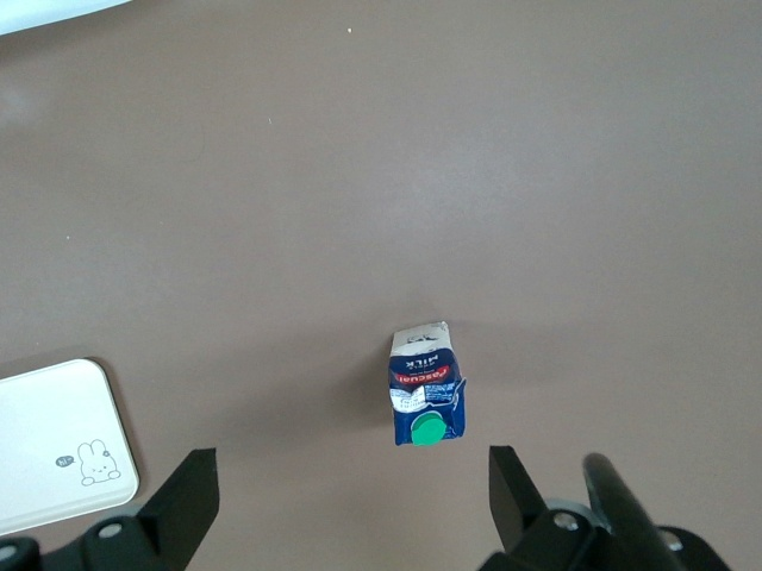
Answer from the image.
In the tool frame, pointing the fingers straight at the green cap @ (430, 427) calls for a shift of 58 mm to the right and 105 mm down.
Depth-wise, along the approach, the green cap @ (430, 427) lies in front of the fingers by 263 mm.
